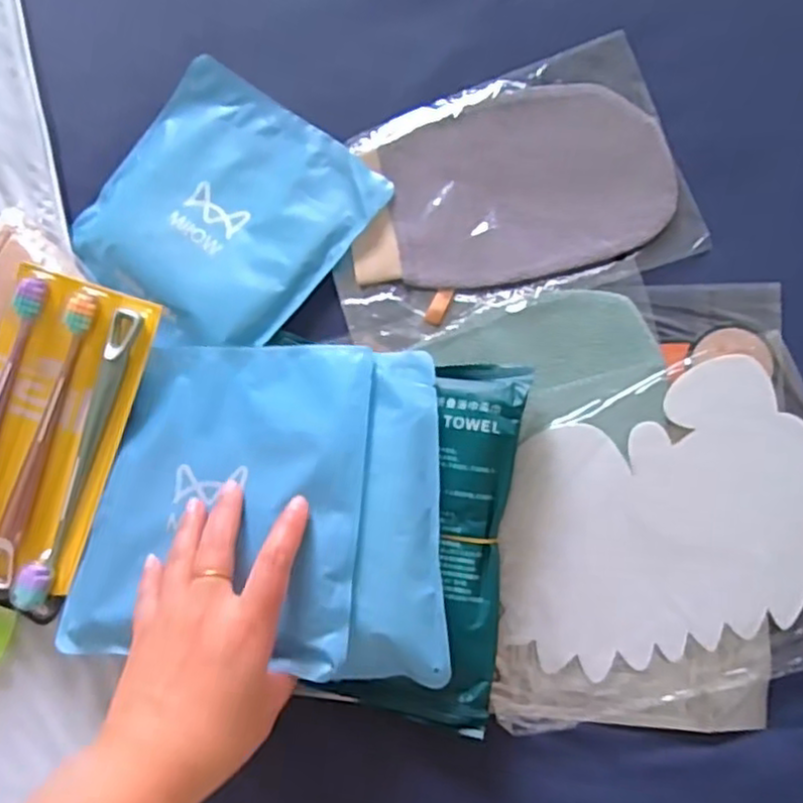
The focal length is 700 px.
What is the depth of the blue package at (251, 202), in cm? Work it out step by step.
Edge pixels: (332, 137), (184, 335)
Actual size ≈ 16.8 cm
Size in pixels = √((332 - 184)² + (335 - 137)²) = 247 px
Depth = focal length × actual size / size in pixels = 700 × 16.8 / 247 = 47.6 cm
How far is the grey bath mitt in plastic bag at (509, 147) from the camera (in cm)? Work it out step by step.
Edge pixels: (352, 265), (668, 139)
Actual size ≈ 21.6 cm
Size in pixels = √((668 - 352)² + (265 - 139)²) = 340 px
Depth = focal length × actual size / size in pixels = 700 × 21.6 / 340 = 44.5 cm
